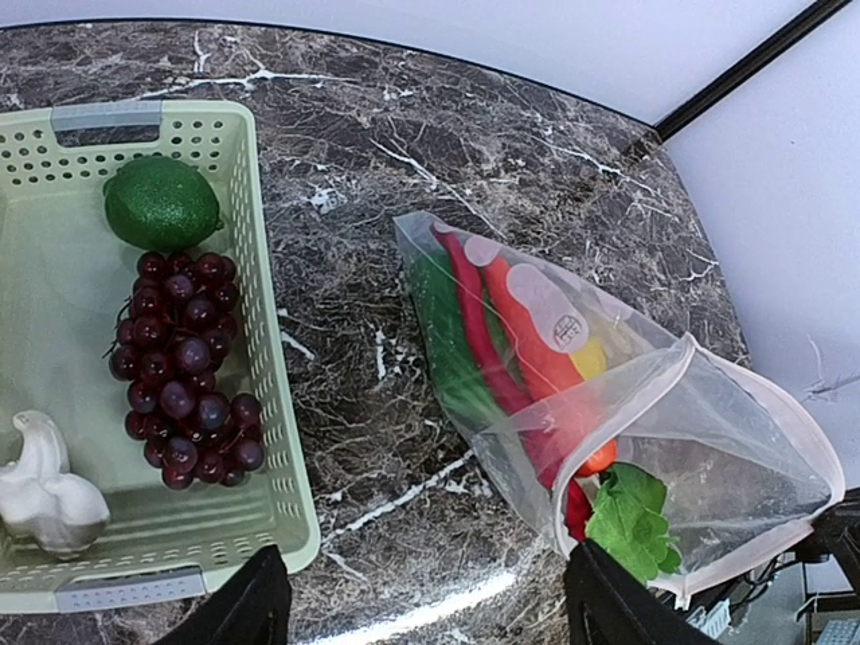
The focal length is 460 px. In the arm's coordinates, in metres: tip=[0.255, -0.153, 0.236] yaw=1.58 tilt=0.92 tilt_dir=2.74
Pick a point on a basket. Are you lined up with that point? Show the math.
Basket: pixel (277, 445)
Going straight down, the gripper lands at: (277, 525)
Error right in the image ≈ -0.006 m
Error up in the image ≈ 0.047 m
Image right, in the arm's axes = (cos(yaw), sin(yaw)) = (cos(1.58), sin(1.58)) = (-0.009, 1.000)
Image up, in the arm's axes = (-sin(yaw), cos(yaw)) = (-1.000, -0.009)
Move = error right × image right + error up × image up = -0.006 × (-0.009, 1.000) + 0.047 × (-1.000, -0.009) = (-0.047, -0.006) m
New position = tip + move = (0.255, -0.153) + (-0.047, -0.006) = (0.208, -0.159) m
Length of the move = √((-0.047)² + (-0.006)²) = 0.047 m
Lined up (within 0.02 m)? 0.047 ≥ 0.02, so no
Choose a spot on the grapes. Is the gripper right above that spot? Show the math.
Grapes: pixel (183, 364)
Going straight down, the gripper lands at: (277, 525)
Error right in the image ≈ -0.064 m
Error up in the image ≈ 0.083 m
Image right, in the arm's axes = (cos(yaw), sin(yaw)) = (cos(1.58), sin(1.58)) = (-0.009, 1.000)
Image up, in the arm's axes = (-sin(yaw), cos(yaw)) = (-1.000, -0.009)
Move = error right × image right + error up × image up = -0.064 × (-0.009, 1.000) + 0.083 × (-1.000, -0.009) = (-0.082, -0.065) m
New position = tip + move = (0.255, -0.153) + (-0.082, -0.065) = (0.173, -0.218) m
Length of the move = √((-0.082)² + (-0.065)²) = 0.105 m
Lined up (within 0.02 m)? 0.105 ≥ 0.02, so no
